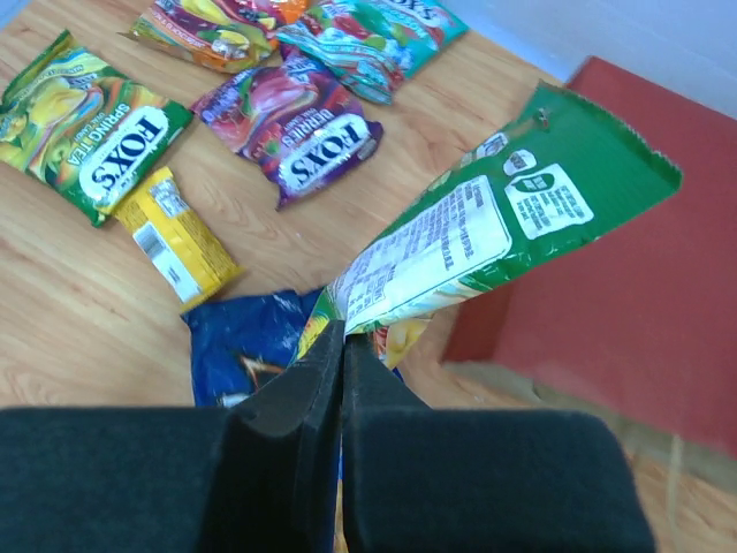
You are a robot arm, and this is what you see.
Question: What's the distance from my viewpoint to the green snack packet located at <485, 237>? Roughly is fine. Reply in plain English.
Answer: From where the picture was taken, the green snack packet located at <485, 237> is about 0.11 m away.

Question: How much is the distance from the bag located at <530, 190> to the surface at <50, 161>? Roughly is fine. Reply in plain English.
Answer: Measured point to point, the bag located at <530, 190> and the surface at <50, 161> are 0.42 m apart.

Question: How much distance separates the camera from the bag located at <530, 190>? Roughly is fine. Reply in plain English.
Answer: The estimated depth of the bag located at <530, 190> from the camera is 0.11 m.

Question: Say how far the surface at <116, 292> is from the surface at <457, 295>. Roughly is fine. Reply in plain English.
Answer: The distance of the surface at <116, 292> from the surface at <457, 295> is about 0.37 m.

Question: Which one is more distant from the lens: the surface at <50, 161> or the surface at <540, 189>? Reply in plain English.
Answer: In this photo, of the surface at <50, 161> and the surface at <540, 189>, the more distant one is the surface at <50, 161>.

Question: What's the camera depth reading for the surface at <173, 203>? Roughly is fine. Reply in plain English.
Answer: The photo places the surface at <173, 203> at a depth of 0.40 m.

Question: How far from the camera would you say the surface at <116, 292> is? Roughly is fine. Reply in plain English.
Answer: Looking through the camera, the surface at <116, 292> is about 0.39 m away.

